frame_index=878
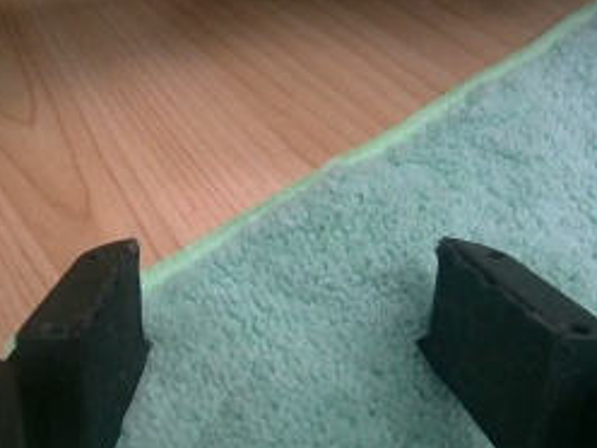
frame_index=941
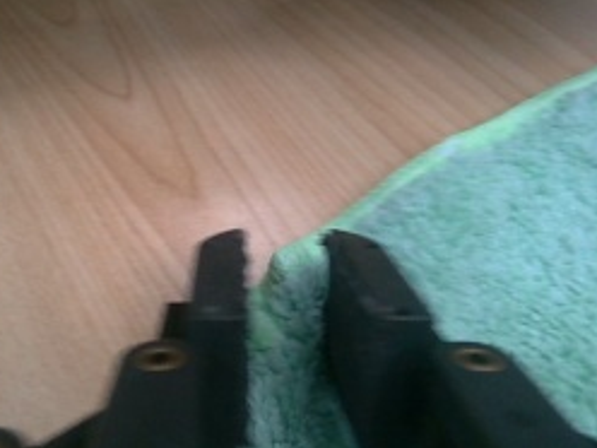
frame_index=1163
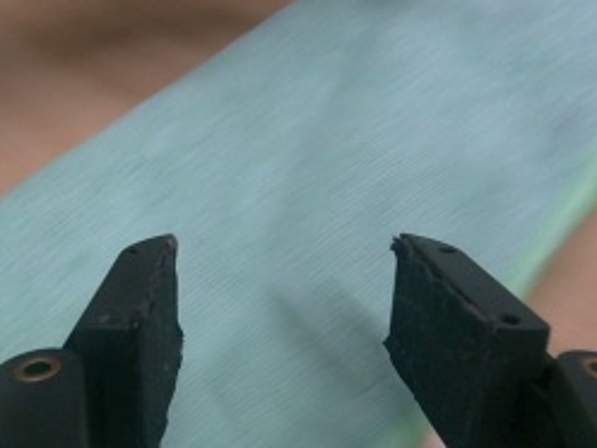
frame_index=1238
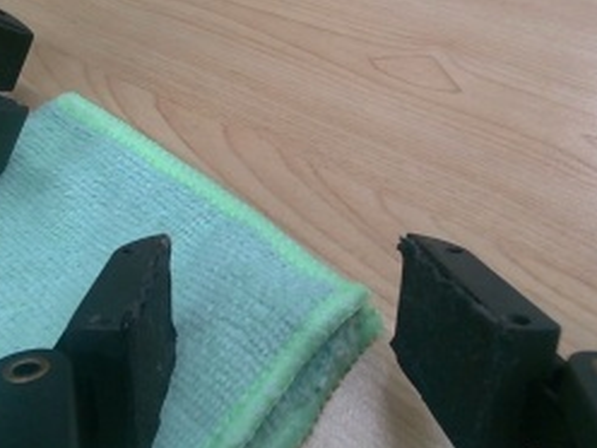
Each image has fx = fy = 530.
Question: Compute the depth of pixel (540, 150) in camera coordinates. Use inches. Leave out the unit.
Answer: 6.2

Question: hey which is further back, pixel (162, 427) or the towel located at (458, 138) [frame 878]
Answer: towel located at (458, 138)

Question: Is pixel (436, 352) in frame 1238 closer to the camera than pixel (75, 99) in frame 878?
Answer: yes

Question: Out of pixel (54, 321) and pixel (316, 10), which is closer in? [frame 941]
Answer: pixel (54, 321)

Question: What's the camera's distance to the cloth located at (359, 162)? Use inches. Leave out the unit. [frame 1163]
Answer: 6.4

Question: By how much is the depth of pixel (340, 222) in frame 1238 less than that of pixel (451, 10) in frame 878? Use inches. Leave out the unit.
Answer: 1.2

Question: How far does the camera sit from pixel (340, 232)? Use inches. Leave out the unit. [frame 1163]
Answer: 5.8

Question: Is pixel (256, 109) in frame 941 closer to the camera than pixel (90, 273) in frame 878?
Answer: no

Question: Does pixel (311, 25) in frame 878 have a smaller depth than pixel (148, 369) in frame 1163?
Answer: no

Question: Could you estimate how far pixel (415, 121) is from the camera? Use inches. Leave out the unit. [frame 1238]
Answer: 6.5

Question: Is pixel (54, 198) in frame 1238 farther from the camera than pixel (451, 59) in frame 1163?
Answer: no

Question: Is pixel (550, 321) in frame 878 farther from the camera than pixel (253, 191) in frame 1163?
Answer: no

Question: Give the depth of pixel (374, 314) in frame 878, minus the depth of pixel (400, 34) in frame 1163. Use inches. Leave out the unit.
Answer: -3.3

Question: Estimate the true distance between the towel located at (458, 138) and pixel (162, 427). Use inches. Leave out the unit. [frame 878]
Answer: 4.0

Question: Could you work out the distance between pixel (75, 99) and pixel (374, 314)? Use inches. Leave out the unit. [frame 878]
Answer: 4.1

